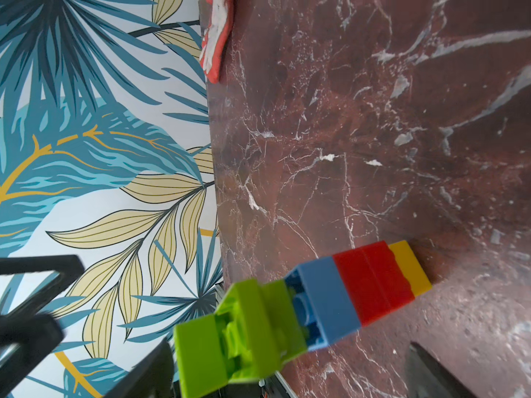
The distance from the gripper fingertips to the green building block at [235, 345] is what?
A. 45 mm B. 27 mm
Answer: B.
